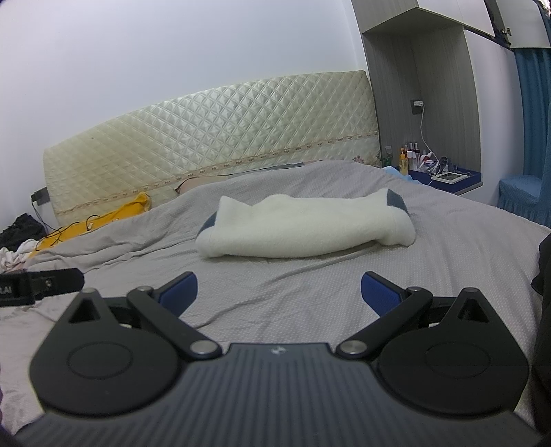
**Question:** How much distance separates the camera from the surface at <116, 229>, in millimetres?
**Answer:** 721 millimeters.

**Question:** If I'm looking through this camera, how far away is the surface at <238, 61>, in millimetres?
**Answer:** 1081 millimeters.

**Question:** Tell me how far it is between the surface at <158, 136> and the surface at <426, 104>. I need it in millimetres.
**Answer:** 1535 millimeters.

**Question:** Looking at this photo, what's the depth of the surface at <419, 143>, in millimetres?
**Answer:** 1382 millimeters.

**Question:** Looking at this photo, is the surface at <430, 50> or the surface at <426, 104> farther from where the picture was taken?
**Answer:** The surface at <426, 104>.

